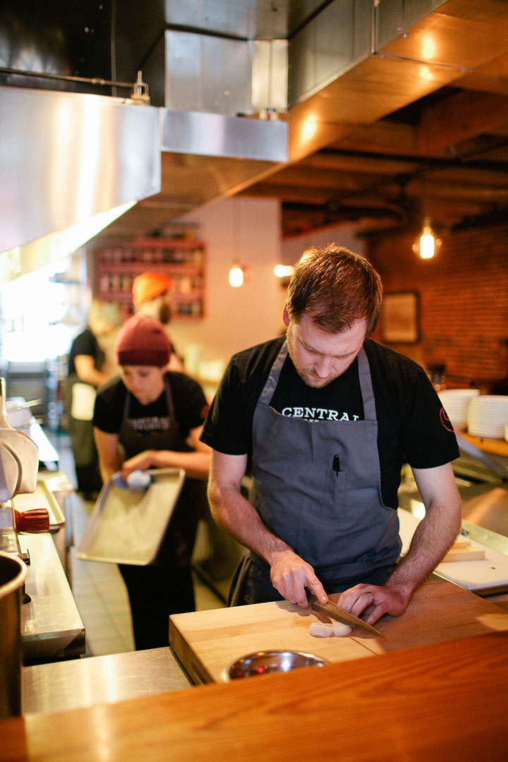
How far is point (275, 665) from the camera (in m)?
1.186
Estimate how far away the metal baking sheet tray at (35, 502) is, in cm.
227.5
